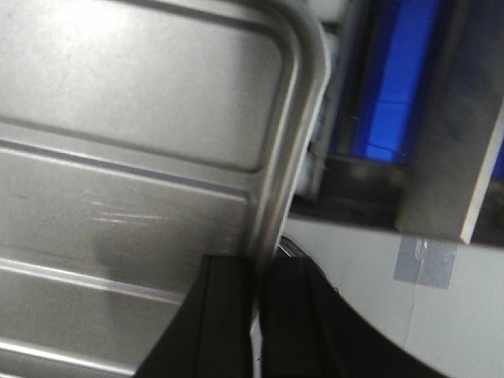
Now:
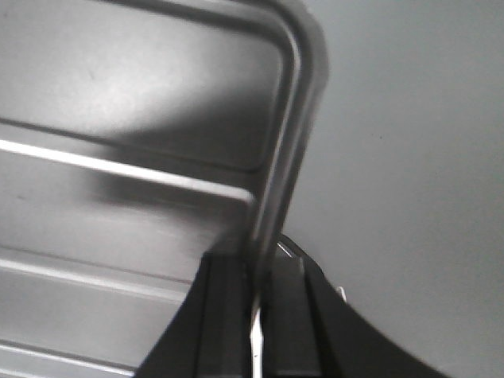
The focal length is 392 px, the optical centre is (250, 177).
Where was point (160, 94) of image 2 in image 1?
[160, 92]
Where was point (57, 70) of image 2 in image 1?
[58, 69]
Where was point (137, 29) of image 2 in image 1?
[137, 28]
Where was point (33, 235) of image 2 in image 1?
[35, 233]
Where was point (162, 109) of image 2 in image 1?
[162, 107]
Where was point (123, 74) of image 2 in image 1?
[124, 73]
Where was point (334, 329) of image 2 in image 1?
on the gripper
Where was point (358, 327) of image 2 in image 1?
on the gripper
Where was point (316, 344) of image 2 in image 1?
on the gripper
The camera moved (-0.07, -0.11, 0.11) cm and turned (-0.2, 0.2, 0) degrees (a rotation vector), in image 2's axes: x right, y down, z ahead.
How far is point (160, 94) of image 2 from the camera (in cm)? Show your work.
Same point in image 1: (160, 92)
Lens distortion: small
With the camera's turn undone = (160, 92) rotated by (0.2, -0.2, 0) degrees = (158, 90)
Parallax in y = 90 − 94 = -4 px, too small to triangulate
Depth ≈ 10.8 cm
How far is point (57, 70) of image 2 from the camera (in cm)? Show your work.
Same point in image 1: (58, 69)
Lens distortion: small
With the camera's turn undone = (58, 69) rotated by (0.2, -0.2, 0) degrees = (56, 67)
Parallax in y = 67 − 70 = -3 px, too small to triangulate
Depth ≈ 10.8 cm
